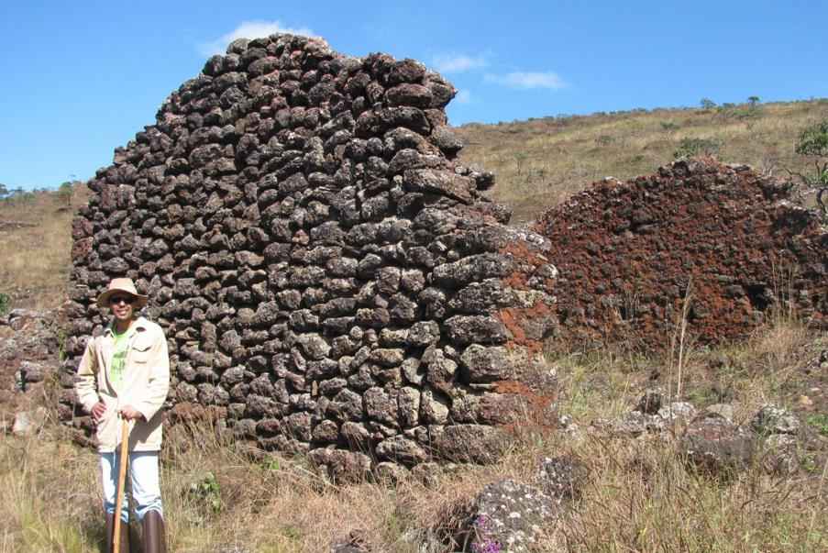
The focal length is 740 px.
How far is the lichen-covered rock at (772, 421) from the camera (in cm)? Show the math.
Edges: (750, 421), (799, 422)
Real size ≈ 27.5 cm
Apparent size = sqrt((799 - 750)^2 + (422 - 421)^2) = 49 px
Depth = focal length * real size / apparent size = 740 * 27.5 / 49 = 415.3 cm
